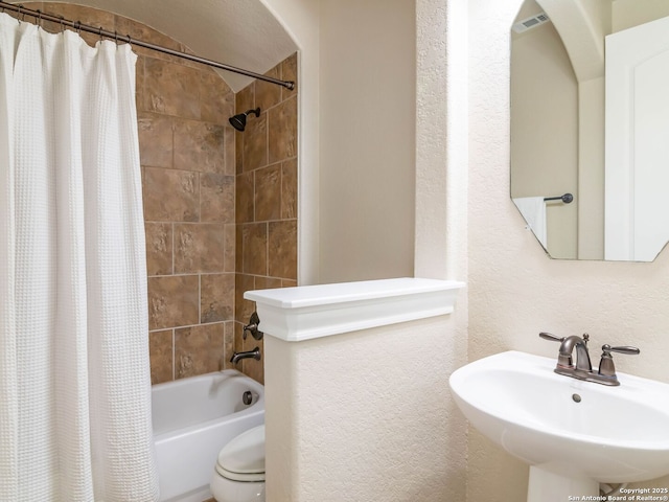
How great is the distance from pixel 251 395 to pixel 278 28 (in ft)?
6.45

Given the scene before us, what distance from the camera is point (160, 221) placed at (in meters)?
2.20

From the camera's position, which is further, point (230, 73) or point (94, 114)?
point (230, 73)

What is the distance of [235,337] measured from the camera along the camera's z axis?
2.46 metres

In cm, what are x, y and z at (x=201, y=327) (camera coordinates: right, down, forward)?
(-84, 48, 234)

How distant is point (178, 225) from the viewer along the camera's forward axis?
2256mm

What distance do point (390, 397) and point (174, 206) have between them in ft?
5.82

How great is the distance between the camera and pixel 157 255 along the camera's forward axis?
7.18ft

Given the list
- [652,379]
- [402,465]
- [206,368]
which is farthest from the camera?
[206,368]

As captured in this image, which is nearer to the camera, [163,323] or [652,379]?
[652,379]

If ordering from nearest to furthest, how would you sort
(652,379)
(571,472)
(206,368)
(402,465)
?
1. (571,472)
2. (652,379)
3. (402,465)
4. (206,368)

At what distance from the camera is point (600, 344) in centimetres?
101

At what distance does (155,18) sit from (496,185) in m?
2.05

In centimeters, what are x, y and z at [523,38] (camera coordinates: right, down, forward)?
(58, -66, 115)

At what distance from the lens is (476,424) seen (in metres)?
0.81

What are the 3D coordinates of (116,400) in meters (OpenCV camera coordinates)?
(-0.70, 0.48, 1.19)

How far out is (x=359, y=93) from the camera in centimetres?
172

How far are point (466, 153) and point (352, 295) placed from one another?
71 centimetres

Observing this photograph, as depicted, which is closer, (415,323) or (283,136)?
(415,323)

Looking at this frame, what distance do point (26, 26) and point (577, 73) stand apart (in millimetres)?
1654

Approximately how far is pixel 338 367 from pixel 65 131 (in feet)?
3.66

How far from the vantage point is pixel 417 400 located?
3.70 feet

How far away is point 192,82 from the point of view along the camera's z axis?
2.29 metres
